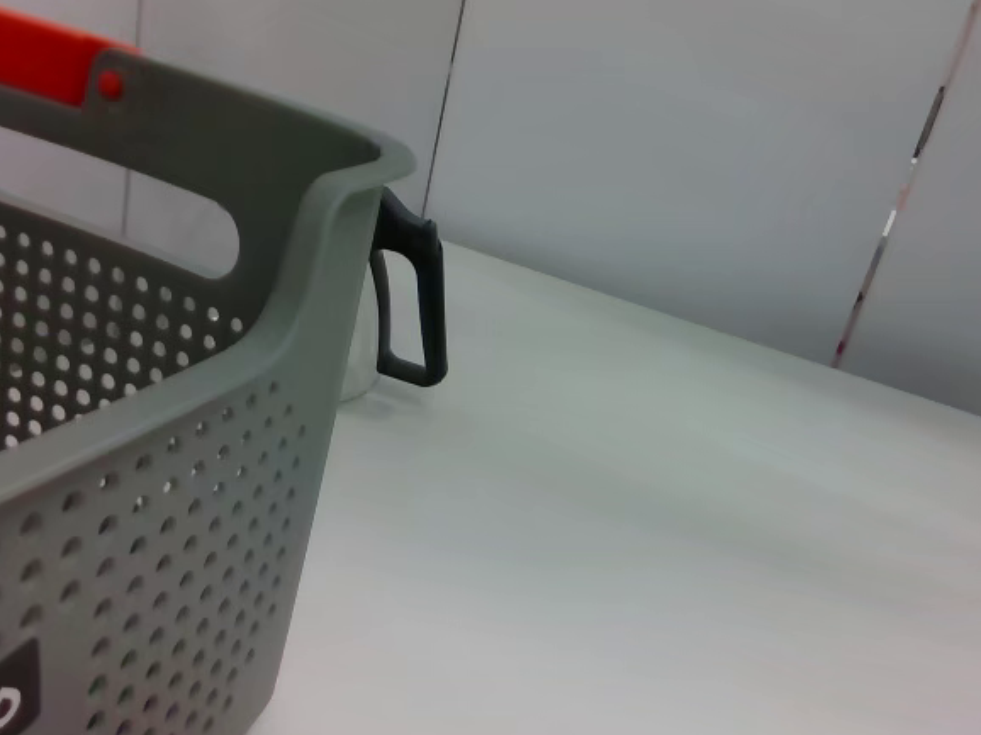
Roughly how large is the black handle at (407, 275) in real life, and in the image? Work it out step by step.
Actual size ≈ 10.0 cm
Endpoints: (404, 207), (412, 383)
Size in the image = √((412 - 404)² + (383 - 207)²) = 176 px
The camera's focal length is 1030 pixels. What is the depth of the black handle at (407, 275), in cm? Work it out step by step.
Distance = focal length · actual size / size in the image = 1030 · 10.0 / 176 = 58.5 cm
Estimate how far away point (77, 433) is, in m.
0.185
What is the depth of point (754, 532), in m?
0.559
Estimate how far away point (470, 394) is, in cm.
63.7
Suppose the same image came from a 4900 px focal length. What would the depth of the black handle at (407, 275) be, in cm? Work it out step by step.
Distance = focal length · actual size / size in the image = 4900 · 10.0 / 176 = 278.4 cm
